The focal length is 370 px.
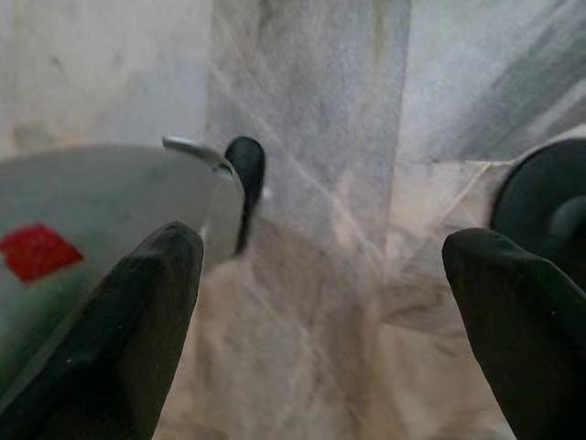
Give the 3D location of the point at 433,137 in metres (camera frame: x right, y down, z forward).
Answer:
(0.234, -0.132, 0.619)

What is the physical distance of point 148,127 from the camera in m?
0.617

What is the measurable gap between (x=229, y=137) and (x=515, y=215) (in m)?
0.502

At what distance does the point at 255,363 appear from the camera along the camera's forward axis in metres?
0.670

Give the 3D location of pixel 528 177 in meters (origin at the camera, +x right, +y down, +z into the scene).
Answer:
(0.390, -0.066, 0.614)

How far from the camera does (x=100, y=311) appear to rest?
0.061 m

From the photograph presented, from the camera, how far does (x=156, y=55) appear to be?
601 millimetres

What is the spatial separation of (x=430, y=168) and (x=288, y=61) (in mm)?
294

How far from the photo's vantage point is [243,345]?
2.181ft

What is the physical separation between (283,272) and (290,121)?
0.846 ft

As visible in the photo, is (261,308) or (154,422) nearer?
(154,422)

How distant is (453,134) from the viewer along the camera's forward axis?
0.618m

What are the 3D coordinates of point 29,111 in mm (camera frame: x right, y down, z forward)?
(-440, -177, 618)

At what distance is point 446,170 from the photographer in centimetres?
62.6

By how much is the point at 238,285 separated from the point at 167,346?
58.5cm

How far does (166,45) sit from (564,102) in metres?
0.660

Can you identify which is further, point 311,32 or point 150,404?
point 311,32

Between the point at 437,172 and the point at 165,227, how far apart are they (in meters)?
0.602

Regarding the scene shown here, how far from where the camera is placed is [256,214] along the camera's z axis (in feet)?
2.093

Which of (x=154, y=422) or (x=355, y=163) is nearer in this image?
(x=154, y=422)

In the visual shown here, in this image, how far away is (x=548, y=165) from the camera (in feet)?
1.993
